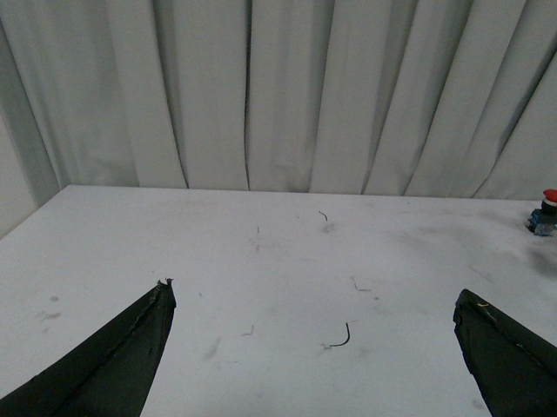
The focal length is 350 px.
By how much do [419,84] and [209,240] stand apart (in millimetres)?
417

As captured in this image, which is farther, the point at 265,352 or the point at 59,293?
the point at 59,293

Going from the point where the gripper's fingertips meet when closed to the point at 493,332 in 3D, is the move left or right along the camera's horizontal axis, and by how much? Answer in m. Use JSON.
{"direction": "right", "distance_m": 0.043}

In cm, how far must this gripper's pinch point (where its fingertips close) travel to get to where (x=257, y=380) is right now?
28.7

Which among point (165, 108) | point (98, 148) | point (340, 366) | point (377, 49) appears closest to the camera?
point (340, 366)

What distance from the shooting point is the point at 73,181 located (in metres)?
0.68

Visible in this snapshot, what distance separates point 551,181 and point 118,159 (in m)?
0.83

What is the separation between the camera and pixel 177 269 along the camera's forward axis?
0.48 metres

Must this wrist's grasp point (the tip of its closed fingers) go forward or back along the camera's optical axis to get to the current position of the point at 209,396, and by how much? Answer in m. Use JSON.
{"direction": "forward", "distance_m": 0.228}

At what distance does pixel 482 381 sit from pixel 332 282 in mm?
392

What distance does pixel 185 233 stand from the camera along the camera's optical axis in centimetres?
55.9

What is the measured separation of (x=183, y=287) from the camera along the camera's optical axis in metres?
0.45

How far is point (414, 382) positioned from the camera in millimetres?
353

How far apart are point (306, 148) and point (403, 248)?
24.0cm

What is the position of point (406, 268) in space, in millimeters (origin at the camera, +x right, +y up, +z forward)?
(188, -81, 512)

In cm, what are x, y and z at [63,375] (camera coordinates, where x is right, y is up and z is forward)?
(-3.9, -3.0, 6.3)

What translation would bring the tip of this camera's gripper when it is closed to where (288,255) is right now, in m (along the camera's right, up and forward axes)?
(0.006, -0.043, 0.421)

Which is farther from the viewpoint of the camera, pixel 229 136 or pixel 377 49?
pixel 229 136

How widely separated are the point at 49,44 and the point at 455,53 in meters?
0.62

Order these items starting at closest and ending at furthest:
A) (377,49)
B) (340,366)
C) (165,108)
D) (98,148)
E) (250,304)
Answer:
(340,366), (250,304), (377,49), (165,108), (98,148)

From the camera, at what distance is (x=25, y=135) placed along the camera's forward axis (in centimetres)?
57.4

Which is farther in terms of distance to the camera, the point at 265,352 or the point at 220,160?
the point at 220,160

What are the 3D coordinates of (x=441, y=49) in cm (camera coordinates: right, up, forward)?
(25.0, 25.2, 52.7)

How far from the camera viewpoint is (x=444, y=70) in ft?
1.80

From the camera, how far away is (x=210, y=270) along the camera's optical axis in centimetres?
48.6

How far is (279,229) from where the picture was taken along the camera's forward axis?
0.58 metres

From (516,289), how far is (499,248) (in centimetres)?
10.1
